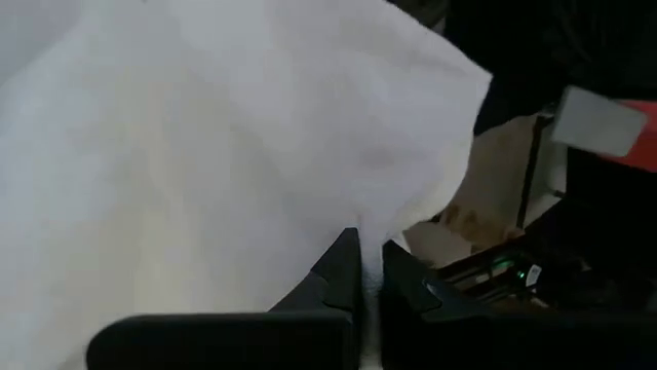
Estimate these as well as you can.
Next: depth of the surface at (591, 77) minus depth of the surface at (190, 79).
Answer: The depth gap between the surface at (190, 79) and the farther surface at (591, 77) is 369 mm.
checking depth order, the surface at (536, 298) or the surface at (402, 266) nearer the camera?
Answer: Of the surface at (536, 298) and the surface at (402, 266), the lower depth value goes to the surface at (402, 266).
Estimate, in the real 3D scene, the distance from the surface at (591, 77) to the surface at (422, 294).
Answer: The straight-line distance between the surface at (591, 77) and the surface at (422, 294) is 652 mm.
Determine whether the surface at (415, 292) or the surface at (138, 180) is closer to the camera.
Answer: Weighing the surface at (415, 292) against the surface at (138, 180) for camera distance, the nearer is the surface at (415, 292).
How far away from the viewer does the surface at (422, 294) sit?
Answer: The surface at (422, 294) lies at roughly 65 mm from the camera.
How distant is the surface at (190, 79) from the surface at (402, 266)?
Answer: The distance of the surface at (402, 266) from the surface at (190, 79) is about 143 mm.
Distance from the surface at (415, 292) to the surface at (536, 298)?
Answer: The surface at (415, 292) lies at a distance from the surface at (536, 298) of about 426 mm.
